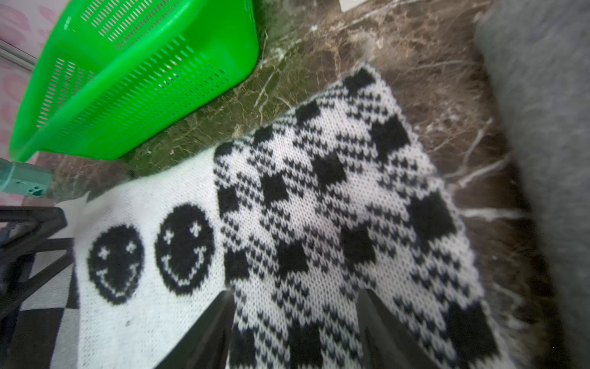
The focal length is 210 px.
Tell me how much farther the gripper must advance to line up with the green basket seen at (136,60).
12.7 centimeters
The gripper must shift which way to line up with the green basket, left or right?
left
Which way in the onboard image, up or down, gets the tool pointing at the green basket?
up
